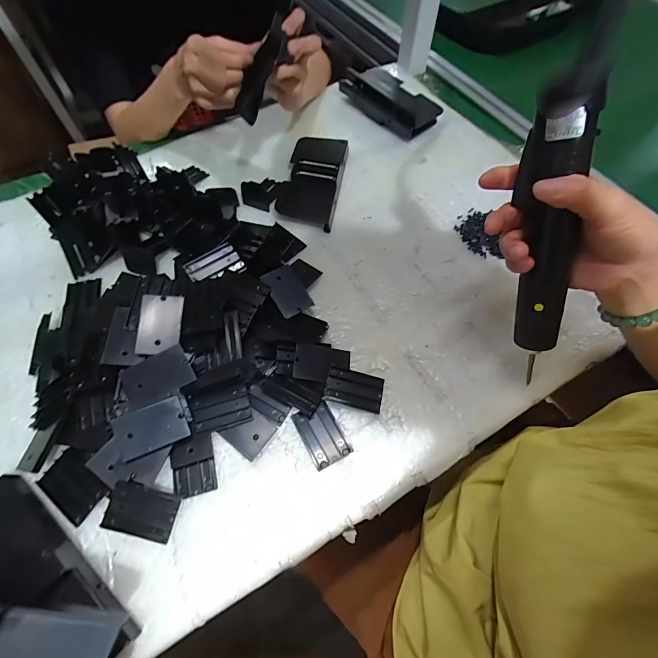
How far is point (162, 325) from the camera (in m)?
0.317
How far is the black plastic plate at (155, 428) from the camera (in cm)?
29.9
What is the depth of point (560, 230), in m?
0.257
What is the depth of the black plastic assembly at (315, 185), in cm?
47.1
